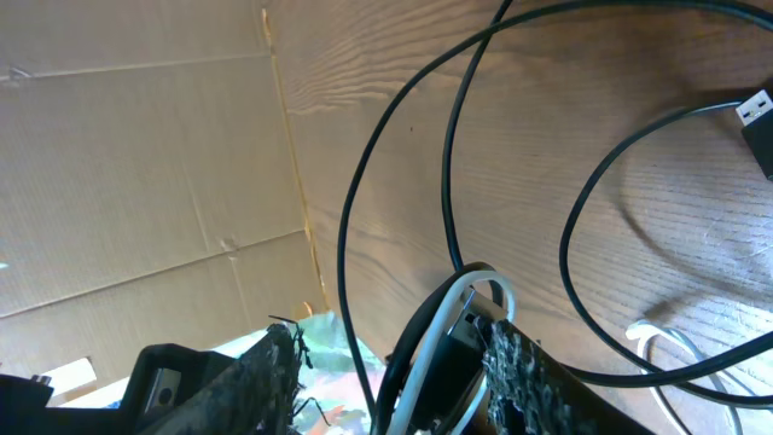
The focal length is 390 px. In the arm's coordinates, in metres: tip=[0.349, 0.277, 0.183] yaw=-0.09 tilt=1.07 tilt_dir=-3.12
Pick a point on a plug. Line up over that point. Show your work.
Plug: pixel (761, 140)
Going straight down, the gripper lands at: (758, 192)
Offset right in the image: about -0.008 m
Offset up in the image: about 0.022 m
Image right, in the arm's axes = (cos(yaw), sin(yaw)) = (cos(-0.09), sin(-0.09)) = (0.996, -0.090)
Image up, in the arm's axes = (-sin(yaw), cos(yaw)) = (0.090, 0.996)
Move = offset right * image right + offset up * image up = -0.008 * (0.996, -0.090) + 0.022 * (0.090, 0.996) = (-0.006, 0.023) m
New position = tip + move = (0.349, 0.277) + (-0.006, 0.023) = (0.343, 0.300) m
Length of the move = sqrt((-0.006)^2 + 0.023^2) = 0.024 m
Already lined up (within 0.02 m)? 0.024 >= 0.02, so no
